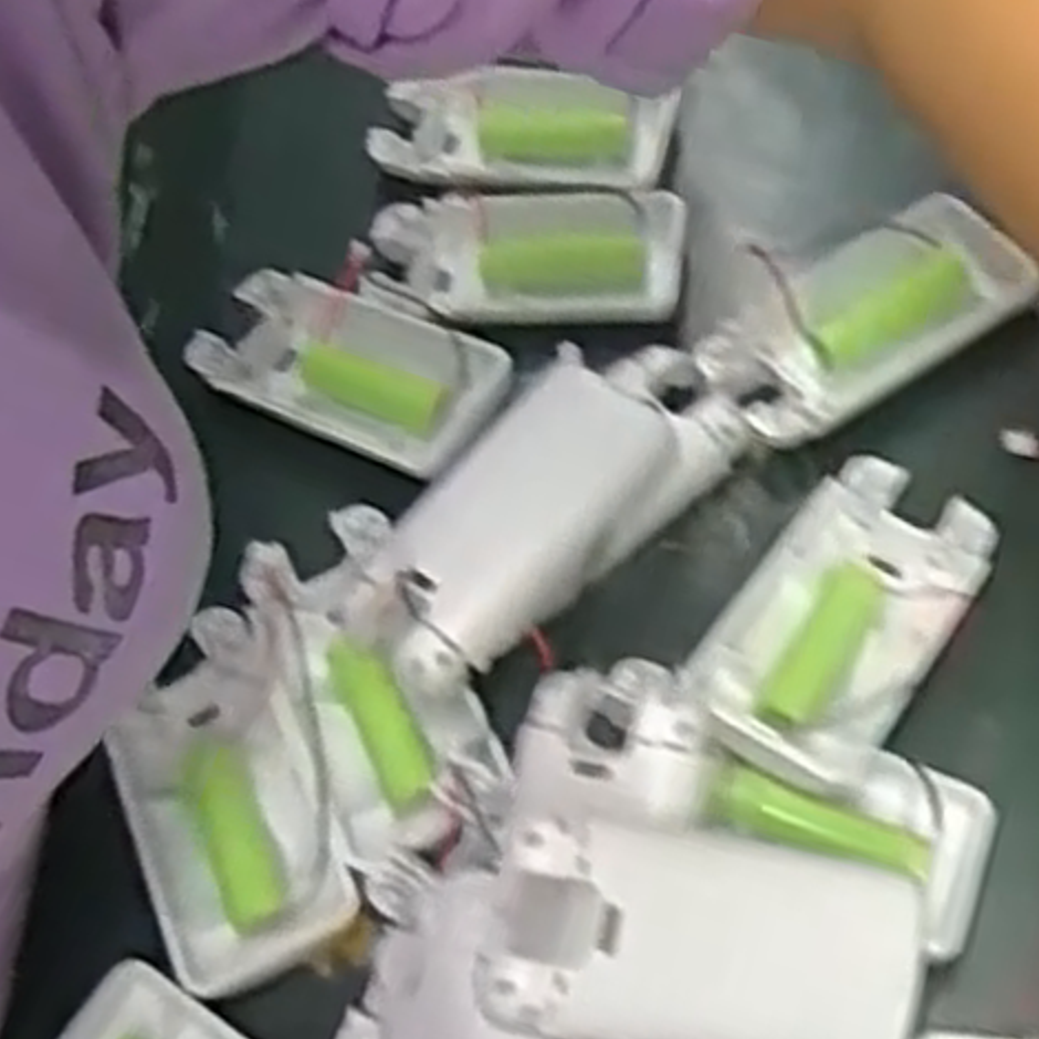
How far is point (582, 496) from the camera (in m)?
0.407
